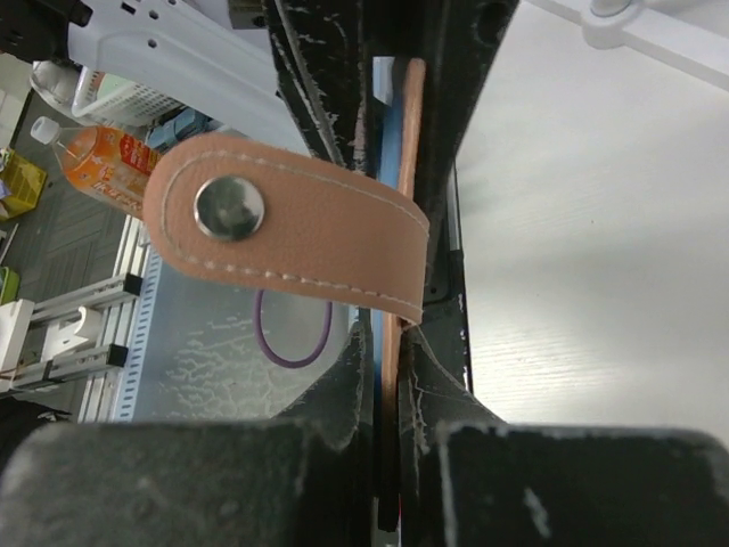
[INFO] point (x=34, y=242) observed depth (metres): 2.984
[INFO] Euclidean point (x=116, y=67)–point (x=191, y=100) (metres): 0.050
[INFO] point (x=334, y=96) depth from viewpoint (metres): 0.117
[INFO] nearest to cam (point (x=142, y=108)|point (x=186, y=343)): point (x=186, y=343)
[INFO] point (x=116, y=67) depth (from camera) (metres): 0.340
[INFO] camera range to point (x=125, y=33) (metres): 0.322
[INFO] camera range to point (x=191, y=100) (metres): 0.367
